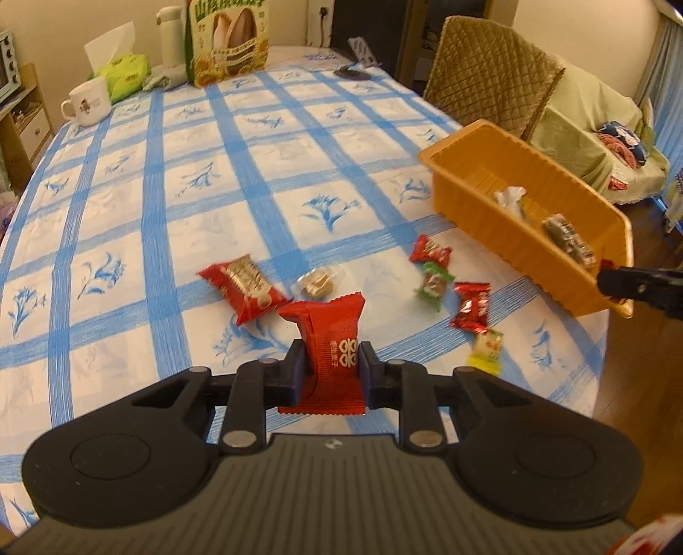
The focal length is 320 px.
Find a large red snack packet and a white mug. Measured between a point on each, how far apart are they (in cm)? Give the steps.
Large red snack packet: pixel (328, 326), depth ≈ 14.4 cm
White mug: pixel (89, 100), depth ≈ 40.5 cm
Difference across the image ≈ 57.8 cm
Depth difference = 40.5 − 14.4 = 26.1 cm
Straight-line distance = √(difference across the image² + depth difference²) = √(57.8² + 26.1²) = 63.4 cm
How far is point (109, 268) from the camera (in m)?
0.26
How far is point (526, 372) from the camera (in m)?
0.23
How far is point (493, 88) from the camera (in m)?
0.75
